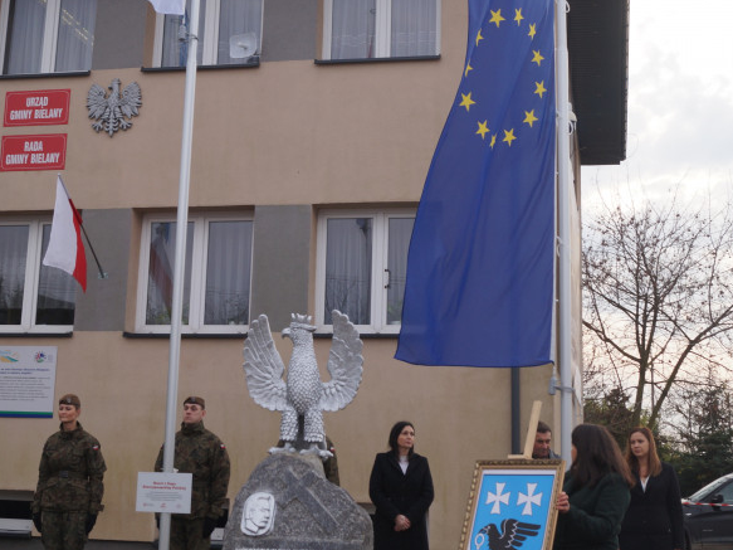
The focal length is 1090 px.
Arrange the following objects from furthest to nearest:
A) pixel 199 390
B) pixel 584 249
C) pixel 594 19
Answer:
pixel 584 249 → pixel 594 19 → pixel 199 390

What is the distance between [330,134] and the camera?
40.0 feet

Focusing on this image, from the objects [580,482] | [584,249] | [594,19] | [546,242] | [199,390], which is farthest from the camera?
[584,249]

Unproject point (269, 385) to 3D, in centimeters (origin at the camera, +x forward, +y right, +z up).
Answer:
(859, -76, -87)

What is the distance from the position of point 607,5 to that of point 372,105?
5.00 m

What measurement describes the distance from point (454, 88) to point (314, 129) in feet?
5.35

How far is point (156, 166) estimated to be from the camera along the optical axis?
12.6m

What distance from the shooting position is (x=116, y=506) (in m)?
12.0

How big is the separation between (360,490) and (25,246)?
5101 millimetres

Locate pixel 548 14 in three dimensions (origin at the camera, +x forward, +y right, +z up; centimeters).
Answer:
(800, 135, 192)

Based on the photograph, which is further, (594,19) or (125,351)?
(594,19)

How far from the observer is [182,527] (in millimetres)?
9375

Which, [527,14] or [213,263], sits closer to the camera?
[527,14]

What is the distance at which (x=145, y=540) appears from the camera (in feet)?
39.0

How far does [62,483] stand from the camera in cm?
960

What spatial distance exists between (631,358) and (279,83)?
17305 mm

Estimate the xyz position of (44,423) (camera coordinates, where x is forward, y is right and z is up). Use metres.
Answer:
(12.38, -3.64, -1.68)

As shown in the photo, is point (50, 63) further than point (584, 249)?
No

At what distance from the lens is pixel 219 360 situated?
12.0 metres

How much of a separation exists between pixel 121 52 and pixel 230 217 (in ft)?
8.08

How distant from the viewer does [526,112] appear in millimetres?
7825

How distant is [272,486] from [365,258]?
4.67 m

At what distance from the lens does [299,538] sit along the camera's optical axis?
7668 millimetres
